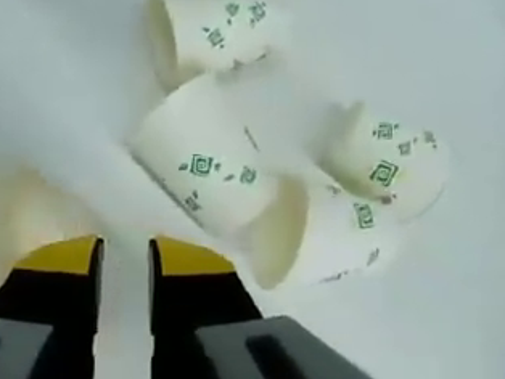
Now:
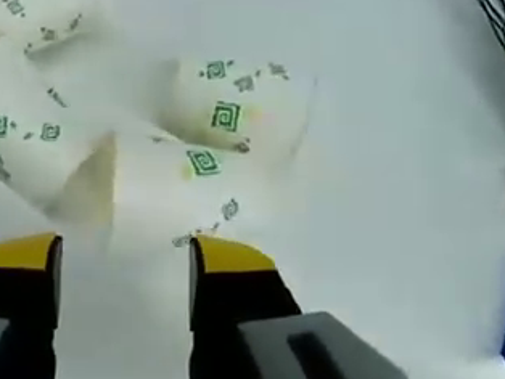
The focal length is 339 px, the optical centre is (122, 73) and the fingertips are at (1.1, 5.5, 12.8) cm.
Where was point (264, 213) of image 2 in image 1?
[393, 262]
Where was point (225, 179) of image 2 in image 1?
[377, 231]
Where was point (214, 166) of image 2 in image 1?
[371, 219]
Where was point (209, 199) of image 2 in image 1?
[362, 248]
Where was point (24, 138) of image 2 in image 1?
[225, 179]
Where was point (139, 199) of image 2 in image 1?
[316, 247]
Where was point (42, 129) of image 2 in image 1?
[242, 172]
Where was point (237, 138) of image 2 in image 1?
[385, 193]
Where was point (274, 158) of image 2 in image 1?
[410, 214]
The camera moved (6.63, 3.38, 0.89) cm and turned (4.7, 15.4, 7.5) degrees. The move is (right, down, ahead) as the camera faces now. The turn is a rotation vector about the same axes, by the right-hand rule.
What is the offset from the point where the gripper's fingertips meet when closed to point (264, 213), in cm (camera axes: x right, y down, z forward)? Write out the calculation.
In image 1: (393, 262)
Lens distortion: too large to triangulate
Depth by eye ≈ 16.7 cm
Right of the camera ≈ 8.0 cm
Down from the camera ≈ 7.8 cm
From the fingertips = (right, down, depth) − fingertips = (8.0, 7.8, 16.7) − (1.1, 5.5, 12.8) = (6.9, 2.3, 3.9) cm
Between the fingers? no
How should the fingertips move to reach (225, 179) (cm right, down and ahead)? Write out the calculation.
In image 1: (377, 231)
Lens distortion: too large to triangulate
Depth by eye ≈ 15.9 cm
Right of the camera ≈ 5.2 cm
Down from the camera ≈ 5.3 cm
From the fingertips = (right, down, depth) − fingertips = (5.2, 5.3, 15.9) − (1.1, 5.5, 12.8) = (4.1, -0.2, 3.1) cm
Between the fingers? no
